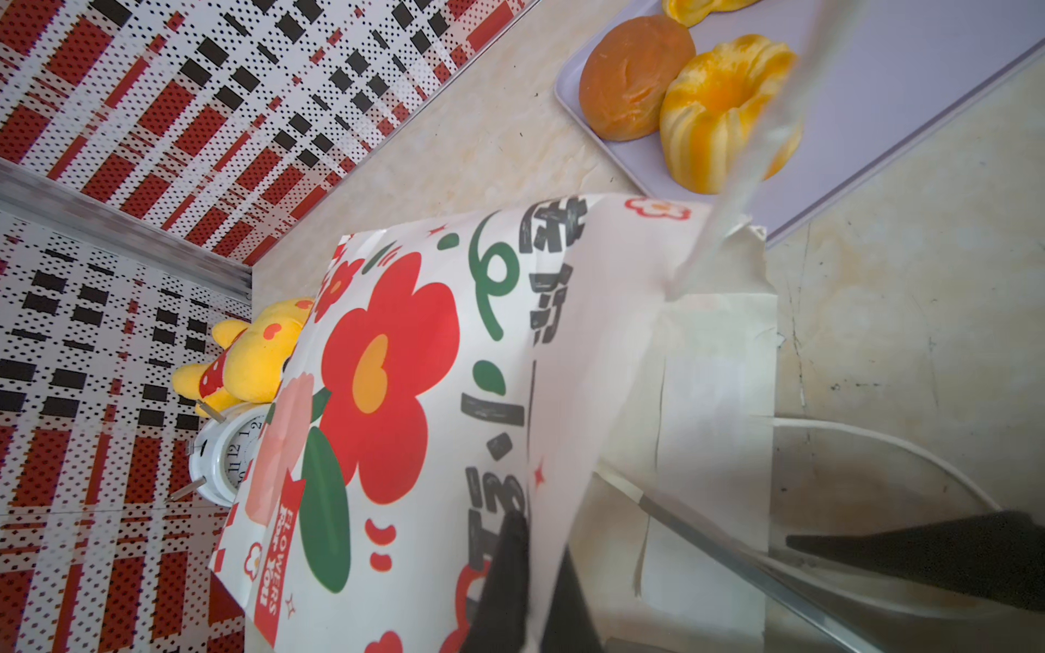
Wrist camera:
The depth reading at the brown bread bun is 278 mm.
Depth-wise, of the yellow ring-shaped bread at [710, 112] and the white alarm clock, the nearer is the yellow ring-shaped bread.
